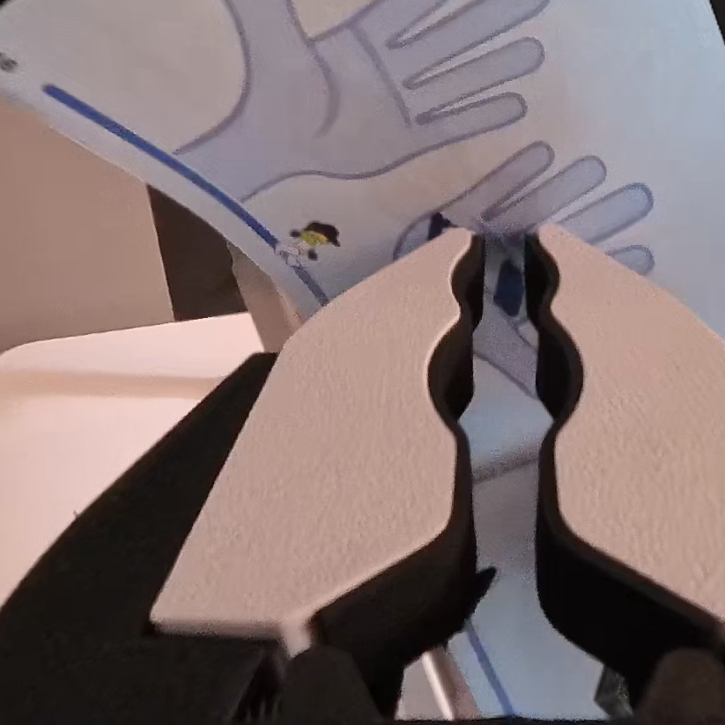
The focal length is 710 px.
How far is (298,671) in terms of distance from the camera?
0.213ft

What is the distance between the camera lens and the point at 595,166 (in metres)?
0.12

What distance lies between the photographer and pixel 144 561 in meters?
0.08

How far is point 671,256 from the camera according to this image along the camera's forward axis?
131 mm

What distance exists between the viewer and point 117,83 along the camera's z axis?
4.71 inches

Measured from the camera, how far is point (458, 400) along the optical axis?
105 mm

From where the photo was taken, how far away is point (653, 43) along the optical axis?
4.33 inches
